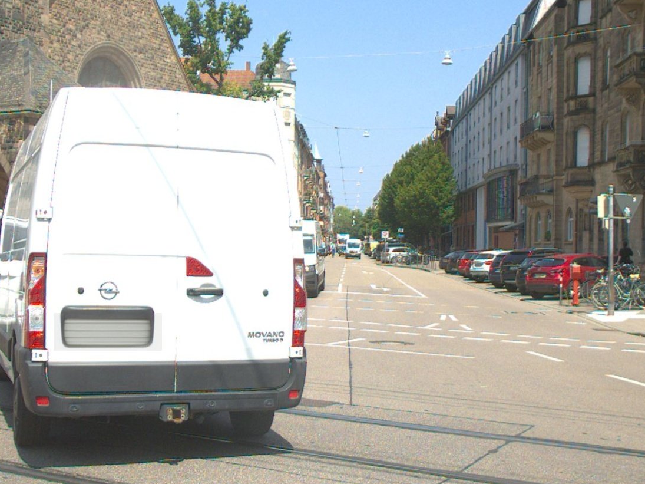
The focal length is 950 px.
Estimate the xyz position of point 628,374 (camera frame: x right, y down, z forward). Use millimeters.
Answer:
(4048, 1670, 12780)

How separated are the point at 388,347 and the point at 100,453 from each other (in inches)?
356

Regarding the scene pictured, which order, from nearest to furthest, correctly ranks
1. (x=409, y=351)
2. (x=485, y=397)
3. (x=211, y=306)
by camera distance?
(x=211, y=306) < (x=485, y=397) < (x=409, y=351)

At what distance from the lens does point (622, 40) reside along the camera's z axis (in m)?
45.6

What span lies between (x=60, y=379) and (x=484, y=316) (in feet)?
62.6

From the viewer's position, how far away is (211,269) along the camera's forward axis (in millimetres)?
6379

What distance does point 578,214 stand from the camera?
53.8m

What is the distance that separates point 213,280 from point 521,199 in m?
59.1

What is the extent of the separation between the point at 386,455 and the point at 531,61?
61214 mm

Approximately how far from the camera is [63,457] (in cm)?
638

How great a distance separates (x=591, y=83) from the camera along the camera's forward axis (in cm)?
5055

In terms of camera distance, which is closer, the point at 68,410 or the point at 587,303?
the point at 68,410

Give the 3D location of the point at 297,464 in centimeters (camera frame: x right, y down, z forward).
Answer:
(-18, 149, 667)

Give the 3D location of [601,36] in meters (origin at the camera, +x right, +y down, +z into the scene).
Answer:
(14.19, -9.97, 49.31)

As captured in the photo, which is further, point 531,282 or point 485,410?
point 531,282

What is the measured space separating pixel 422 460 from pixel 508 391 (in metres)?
3.81

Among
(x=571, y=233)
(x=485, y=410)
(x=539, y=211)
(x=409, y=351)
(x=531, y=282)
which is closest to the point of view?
(x=485, y=410)

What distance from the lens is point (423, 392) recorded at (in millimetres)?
10171

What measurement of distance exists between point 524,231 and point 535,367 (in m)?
57.9

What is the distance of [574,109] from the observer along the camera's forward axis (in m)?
51.3

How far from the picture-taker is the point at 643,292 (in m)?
26.9

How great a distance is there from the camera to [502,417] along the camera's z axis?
8804mm

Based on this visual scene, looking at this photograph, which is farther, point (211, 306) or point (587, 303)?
point (587, 303)
